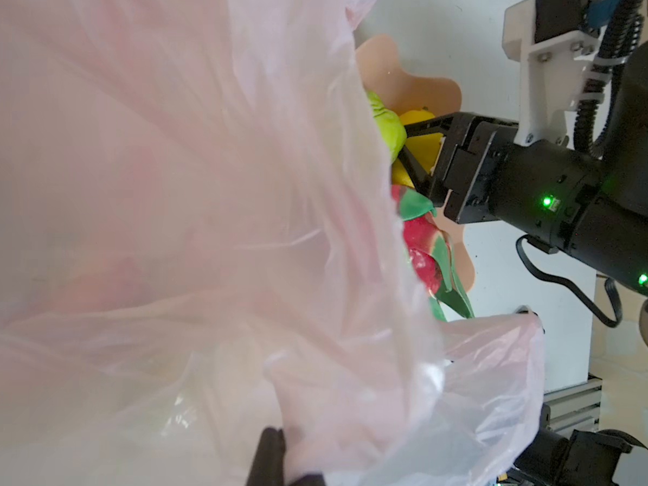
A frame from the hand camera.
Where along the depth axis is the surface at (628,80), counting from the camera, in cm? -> 16.2 centimetres from the camera.
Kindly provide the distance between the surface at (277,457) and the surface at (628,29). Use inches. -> It's about 8.9 inches.
